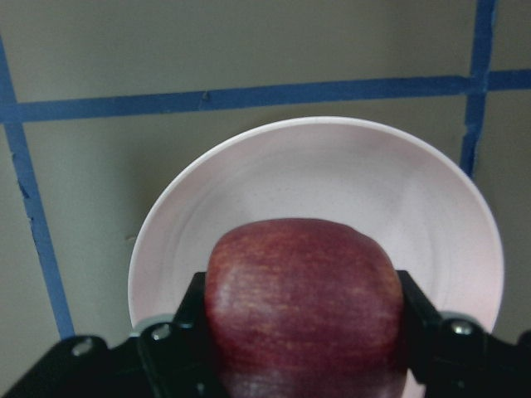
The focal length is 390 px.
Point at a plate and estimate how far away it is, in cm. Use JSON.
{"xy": [362, 174], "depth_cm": 20.1}
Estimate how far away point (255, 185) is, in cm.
20.4
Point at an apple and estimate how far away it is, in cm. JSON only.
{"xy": [304, 303], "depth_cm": 11.6}
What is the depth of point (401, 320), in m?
0.12
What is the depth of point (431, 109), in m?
0.20
